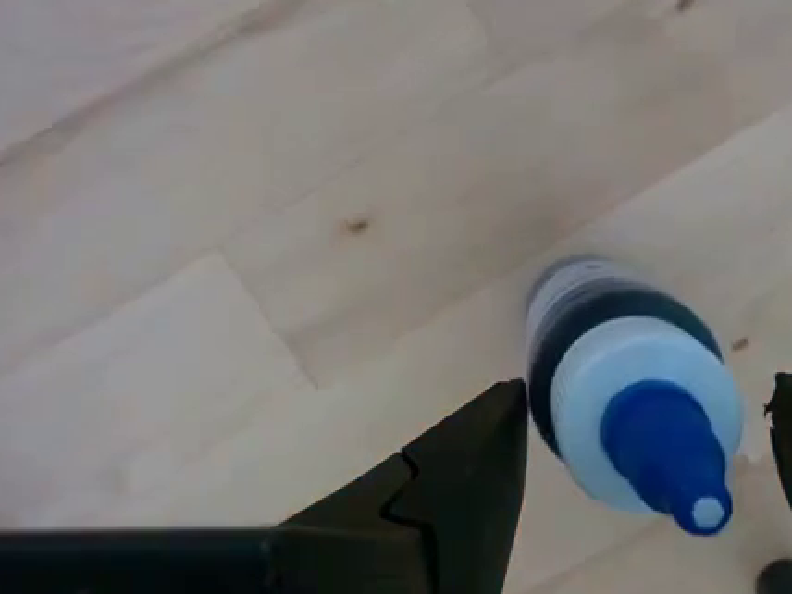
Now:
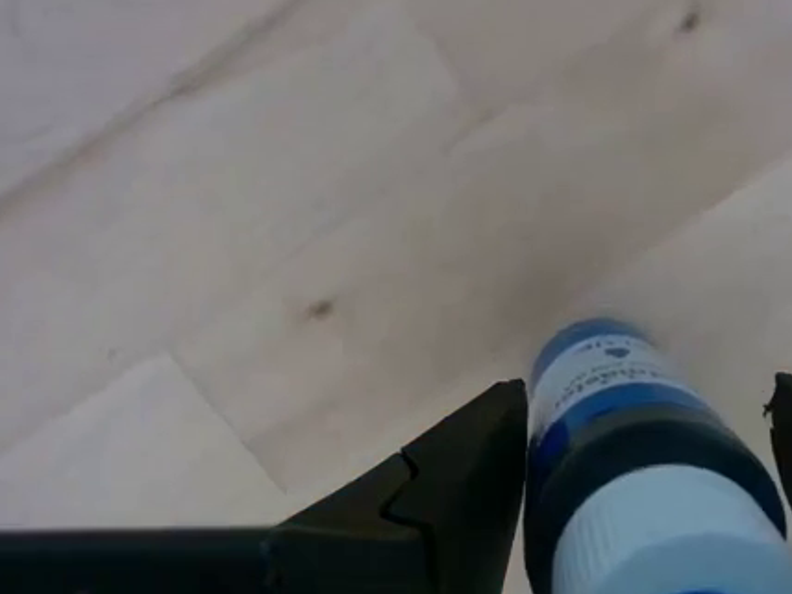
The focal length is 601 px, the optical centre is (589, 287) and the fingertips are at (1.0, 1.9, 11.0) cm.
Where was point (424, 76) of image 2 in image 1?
[456, 32]
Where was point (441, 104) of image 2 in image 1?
[468, 55]
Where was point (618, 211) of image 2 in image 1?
[614, 159]
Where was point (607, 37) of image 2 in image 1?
[614, 10]
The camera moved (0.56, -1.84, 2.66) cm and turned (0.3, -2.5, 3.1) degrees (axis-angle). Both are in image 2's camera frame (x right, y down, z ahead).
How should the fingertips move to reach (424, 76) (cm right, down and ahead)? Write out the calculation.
Same point in image 1: (456, 32)
Lens distortion: small
Without the rotation = (456, 32) rotated by (-0.3, 2.5, -3.1) degrees = (470, 45)
Parallax in x = 470 - 424 = 46 px
Pixels from centre = 470 - 589 = -119 px
Depth = (focal length · move right - pixels from centre · move ahead) / parallax = (601 · 0.56 - (-119) · 2.66) / 46 = (336.56 - (-316.54)) / 46 = 653.1 / 46 = 14.2 cm
Right of the camera = (x - centre x) · depth / focal length = (424 - 589) · 14.2 / 601 = -3.9 cm
Down from the camera = (y - centre y) · depth / focal length = (76 - 287) · 14.2 / 601 = -5.0 cm
From the fingertips = (right, down, depth) - fingertips = (-3.9, -5.0, 14.2) - (1.0, 1.9, 11.0) = (-4.9, -6.9, 3.2) cm
Would the fingertips close on that exact spot? no
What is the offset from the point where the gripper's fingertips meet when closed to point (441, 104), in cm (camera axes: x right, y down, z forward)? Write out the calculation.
Same point in image 1: (468, 55)
Lens distortion: small
Without the rotation = (468, 55) rotated by (-0.3, 2.5, -3.1) degrees = (483, 67)
Parallax in x = 483 - 441 = 42 px
Pixels from centre = 483 - 589 = -106 px
Depth = (focal length · move right - pixels from centre · move ahead) / parallax = (601 · 0.56 - (-106) · 2.66) / 42 = (336.56 - (-281.96)) / 42 = 618.52 / 42 = 14.7 cm
Right of the camera = (x - centre x) · depth / focal length = (441 - 589) · 14.7 / 601 = -3.6 cm
Down from the camera = (y - centre y) · depth / focal length = (104 - 287) · 14.7 / 601 = -4.5 cm
From the fingertips = (right, down, depth) - fingertips = (-3.6, -4.5, 14.7) - (1.0, 1.9, 11.0) = (-4.6, -6.4, 3.7) cm
Would the fingertips close on that exact spot? no
